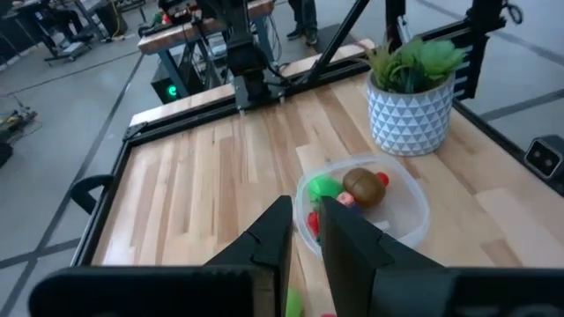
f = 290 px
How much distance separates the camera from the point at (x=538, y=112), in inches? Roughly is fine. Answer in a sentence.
In camera coordinates, the point at (x=538, y=112) has a depth of 61in.
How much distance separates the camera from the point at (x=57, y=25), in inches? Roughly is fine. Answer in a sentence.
In camera coordinates, the point at (x=57, y=25) has a depth of 182in.
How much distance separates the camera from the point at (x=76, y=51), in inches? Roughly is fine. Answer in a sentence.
In camera coordinates, the point at (x=76, y=51) has a depth of 194in.
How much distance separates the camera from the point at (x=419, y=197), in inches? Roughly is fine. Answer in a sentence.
In camera coordinates, the point at (x=419, y=197) has a depth of 17in.
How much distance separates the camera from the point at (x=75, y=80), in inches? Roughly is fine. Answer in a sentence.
In camera coordinates, the point at (x=75, y=80) has a depth of 164in.
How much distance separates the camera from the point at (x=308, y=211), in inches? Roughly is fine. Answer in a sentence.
In camera coordinates, the point at (x=308, y=211) has a depth of 18in.
